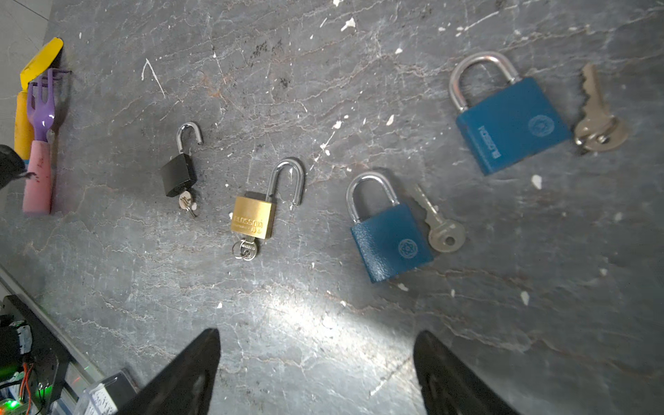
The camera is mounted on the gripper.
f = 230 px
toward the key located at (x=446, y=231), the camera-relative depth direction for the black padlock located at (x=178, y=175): closer
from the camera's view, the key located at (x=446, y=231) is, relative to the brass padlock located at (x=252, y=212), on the right.
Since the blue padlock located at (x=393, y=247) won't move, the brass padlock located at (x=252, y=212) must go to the right in the image to meet it.
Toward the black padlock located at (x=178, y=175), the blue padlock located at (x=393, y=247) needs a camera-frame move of 174 millimetres left, 50 millimetres up and 86 millimetres forward.
